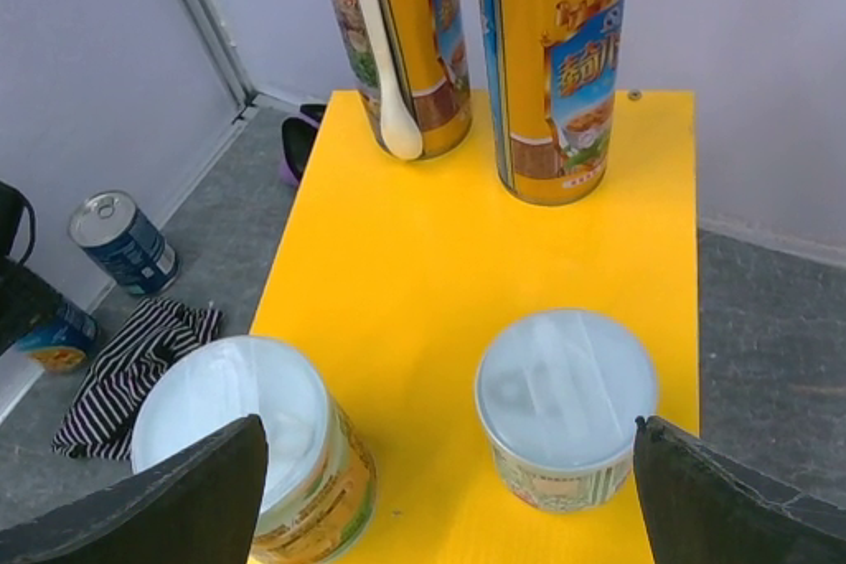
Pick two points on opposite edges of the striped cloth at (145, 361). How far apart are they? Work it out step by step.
Real size ≈ 21.4 cm
Opposite edges: (75, 458), (186, 306)
Size in pixels = √((186 - 75)² + (458 - 306)²) = 188 px
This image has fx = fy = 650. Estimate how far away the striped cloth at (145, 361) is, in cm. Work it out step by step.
Distance from the camera = focal length · real size / size in pixels = 650 · 21.4 / 188 = 74.0 cm
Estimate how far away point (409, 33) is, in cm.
32.4
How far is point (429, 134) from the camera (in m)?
0.381
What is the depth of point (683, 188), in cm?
36.4
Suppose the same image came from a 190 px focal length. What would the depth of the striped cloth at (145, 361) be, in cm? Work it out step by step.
Distance from the camera = focal length · real size / size in pixels = 190 · 21.4 / 188 = 21.6 cm
